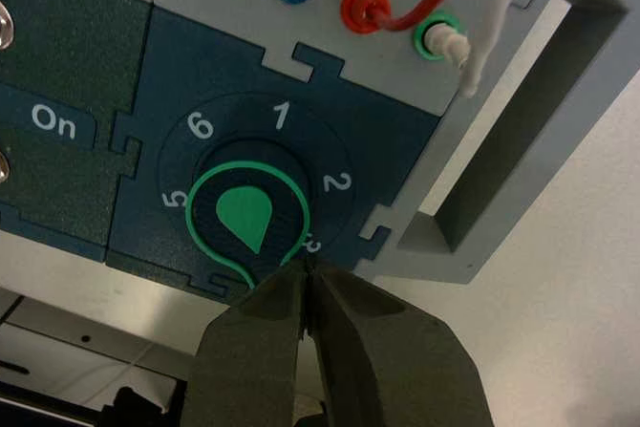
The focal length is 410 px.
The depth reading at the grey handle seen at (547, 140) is 133 mm.
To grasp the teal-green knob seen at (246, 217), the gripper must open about 40 mm.
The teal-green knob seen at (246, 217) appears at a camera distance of 131 mm.
